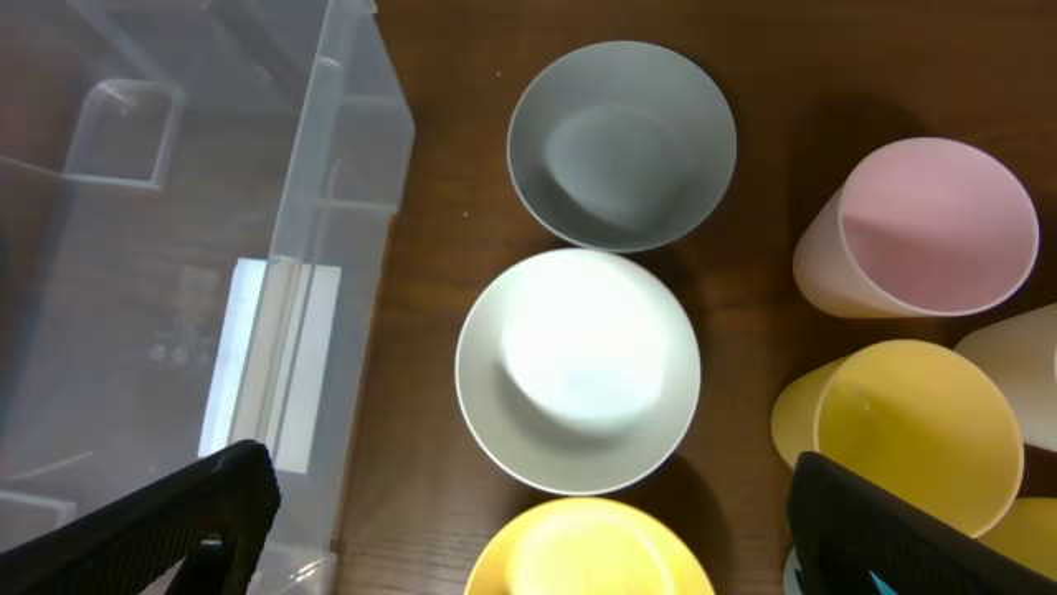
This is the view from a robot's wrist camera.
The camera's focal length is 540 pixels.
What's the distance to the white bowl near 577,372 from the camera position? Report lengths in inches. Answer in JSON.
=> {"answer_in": 11.9}
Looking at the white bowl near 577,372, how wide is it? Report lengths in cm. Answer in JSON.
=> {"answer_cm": 11.9}
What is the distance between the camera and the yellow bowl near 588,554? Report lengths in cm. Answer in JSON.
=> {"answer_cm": 28.6}
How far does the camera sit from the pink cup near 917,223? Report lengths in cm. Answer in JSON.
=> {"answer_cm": 27.0}
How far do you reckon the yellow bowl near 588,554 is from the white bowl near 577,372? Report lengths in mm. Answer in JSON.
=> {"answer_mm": 97}
